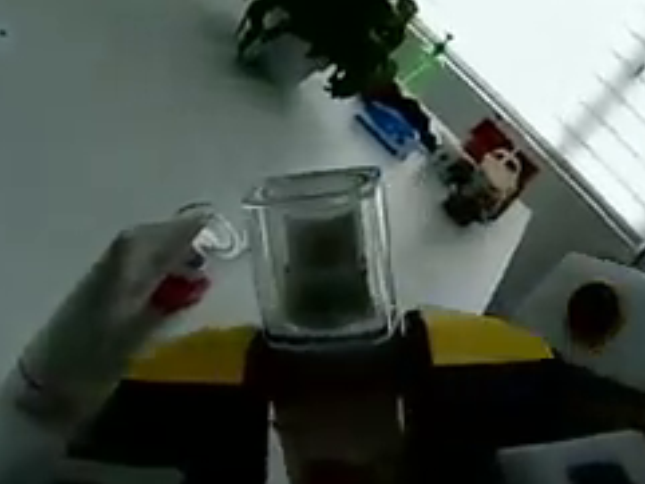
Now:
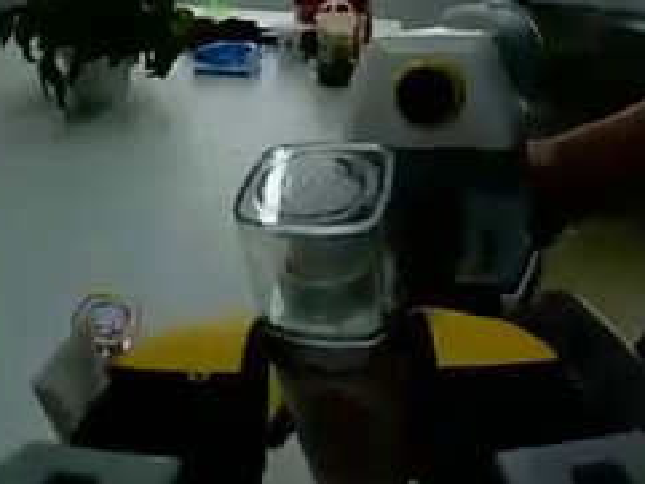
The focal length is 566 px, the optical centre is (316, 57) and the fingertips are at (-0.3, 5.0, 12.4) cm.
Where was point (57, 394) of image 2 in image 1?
[131, 253]
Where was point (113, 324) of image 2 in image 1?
[214, 242]
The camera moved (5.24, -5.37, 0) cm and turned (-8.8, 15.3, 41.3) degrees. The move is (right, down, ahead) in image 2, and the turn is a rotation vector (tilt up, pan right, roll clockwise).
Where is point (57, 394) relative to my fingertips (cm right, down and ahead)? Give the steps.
Same point in image 1: (131, 253)
Lens distortion: too large to triangulate
Depth ~ 22.2 cm
Right of the camera ~ -12.8 cm
Down from the camera ~ 16.7 cm
From the fingertips = (right, down, depth) - fingertips = (-12.8, 16.7, 22.2) - (-0.3, 5.0, 12.4) = (-12.5, 11.7, 9.8) cm
Would closing now pinch that exact spot? no
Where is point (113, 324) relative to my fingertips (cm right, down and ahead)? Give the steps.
Same point in image 1: (214, 242)
Lens distortion: too large to triangulate
Depth ~ 28.6 cm
Right of the camera ~ -11.7 cm
Down from the camera ~ 15.5 cm
From the fingertips = (right, down, depth) - fingertips = (-11.7, 15.5, 28.6) - (-0.3, 5.0, 12.4) = (-11.4, 10.5, 16.2) cm
Would closing now pinch that exact spot? no
